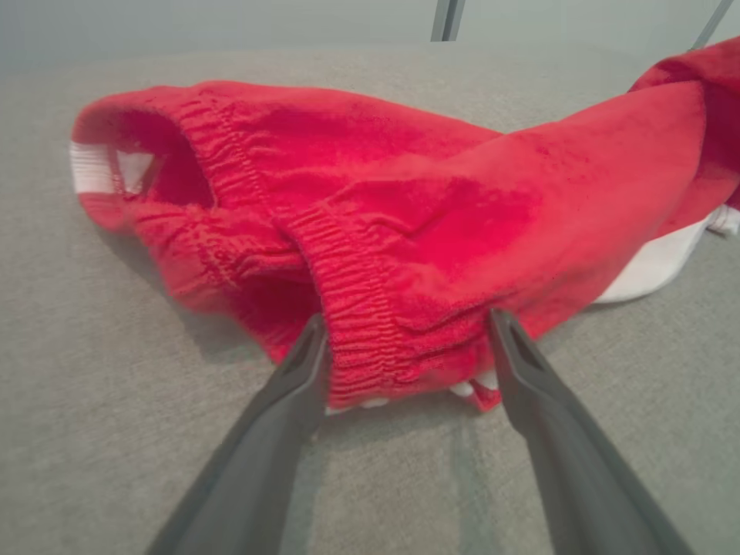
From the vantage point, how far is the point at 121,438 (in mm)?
115

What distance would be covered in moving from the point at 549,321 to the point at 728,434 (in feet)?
0.364

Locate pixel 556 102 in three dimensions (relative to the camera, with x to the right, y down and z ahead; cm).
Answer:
(16.7, -15.8, 32.5)

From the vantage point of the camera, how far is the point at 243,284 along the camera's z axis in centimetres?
11.6

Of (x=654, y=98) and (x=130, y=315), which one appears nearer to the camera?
(x=130, y=315)

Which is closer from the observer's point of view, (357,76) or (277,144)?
(277,144)

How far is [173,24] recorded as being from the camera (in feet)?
1.802

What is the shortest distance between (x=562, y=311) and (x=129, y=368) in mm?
152

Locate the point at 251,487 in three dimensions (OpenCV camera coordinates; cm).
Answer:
(-1.9, 3.4, 6.2)

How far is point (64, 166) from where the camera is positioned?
18.7cm

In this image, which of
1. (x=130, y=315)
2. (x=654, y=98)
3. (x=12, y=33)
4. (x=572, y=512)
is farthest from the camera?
(x=12, y=33)

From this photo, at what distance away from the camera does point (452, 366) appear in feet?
0.369

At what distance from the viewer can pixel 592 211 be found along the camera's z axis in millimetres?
136

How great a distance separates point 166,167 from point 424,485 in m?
0.145

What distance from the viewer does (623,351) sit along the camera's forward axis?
0.531ft

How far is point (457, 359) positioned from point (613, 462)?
5.9 centimetres

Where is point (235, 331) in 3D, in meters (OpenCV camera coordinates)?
(-0.047, 0.019, 0.140)

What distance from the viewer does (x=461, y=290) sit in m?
0.109

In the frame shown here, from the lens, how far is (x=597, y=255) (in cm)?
13.5

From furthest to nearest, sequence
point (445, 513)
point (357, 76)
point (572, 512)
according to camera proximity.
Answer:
1. point (357, 76)
2. point (445, 513)
3. point (572, 512)

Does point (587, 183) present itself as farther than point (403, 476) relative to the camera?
Yes

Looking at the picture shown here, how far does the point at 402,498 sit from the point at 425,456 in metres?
0.015

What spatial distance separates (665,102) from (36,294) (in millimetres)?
277
